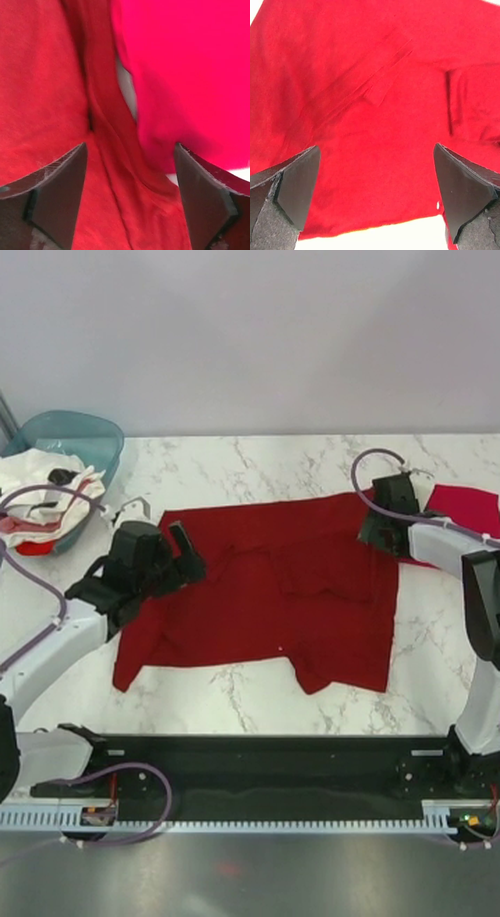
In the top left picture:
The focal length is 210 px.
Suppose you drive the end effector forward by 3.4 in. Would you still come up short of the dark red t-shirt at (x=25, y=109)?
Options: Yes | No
No
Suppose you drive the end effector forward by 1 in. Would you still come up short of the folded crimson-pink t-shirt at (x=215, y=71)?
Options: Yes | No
Yes
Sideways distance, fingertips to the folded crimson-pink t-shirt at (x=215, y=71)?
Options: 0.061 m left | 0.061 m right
0.061 m right
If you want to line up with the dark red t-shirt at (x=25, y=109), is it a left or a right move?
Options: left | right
left
